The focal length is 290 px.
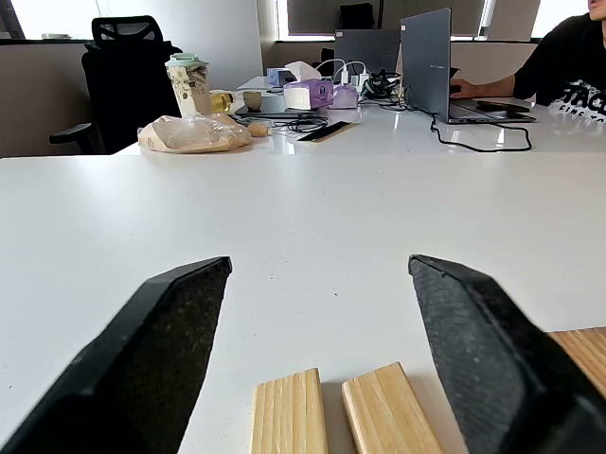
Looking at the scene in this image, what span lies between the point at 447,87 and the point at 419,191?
1.456 ft

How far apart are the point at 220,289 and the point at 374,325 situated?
14.0cm

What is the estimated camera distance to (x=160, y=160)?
50.2 cm

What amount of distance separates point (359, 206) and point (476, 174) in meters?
0.22

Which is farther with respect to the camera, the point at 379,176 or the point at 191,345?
the point at 379,176

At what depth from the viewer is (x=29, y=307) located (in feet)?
0.71

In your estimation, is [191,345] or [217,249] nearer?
[191,345]

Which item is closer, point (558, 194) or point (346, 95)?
point (558, 194)

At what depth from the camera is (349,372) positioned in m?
0.17

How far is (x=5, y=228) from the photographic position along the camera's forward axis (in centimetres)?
31.3

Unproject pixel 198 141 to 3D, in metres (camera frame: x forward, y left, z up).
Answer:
(0.520, 0.206, 0.188)

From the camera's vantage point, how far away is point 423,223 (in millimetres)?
319

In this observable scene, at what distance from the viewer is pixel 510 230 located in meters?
0.31

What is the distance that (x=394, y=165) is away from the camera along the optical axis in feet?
1.55

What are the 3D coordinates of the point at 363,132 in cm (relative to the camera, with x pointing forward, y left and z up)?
(65.2, -11.6, 25.6)

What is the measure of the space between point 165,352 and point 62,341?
192 millimetres

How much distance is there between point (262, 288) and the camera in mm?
235

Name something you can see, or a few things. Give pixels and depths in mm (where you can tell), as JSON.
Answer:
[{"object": "black office chair", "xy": [128, 66]}, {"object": "open grey laptop", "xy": [426, 62]}, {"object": "purple pouch", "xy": [333, 94], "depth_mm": 870}, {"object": "lidded cup", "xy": [188, 79], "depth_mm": 616}, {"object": "flat black strip", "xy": [326, 130], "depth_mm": 661}, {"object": "white tissue box", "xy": [303, 96], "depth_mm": 759}]
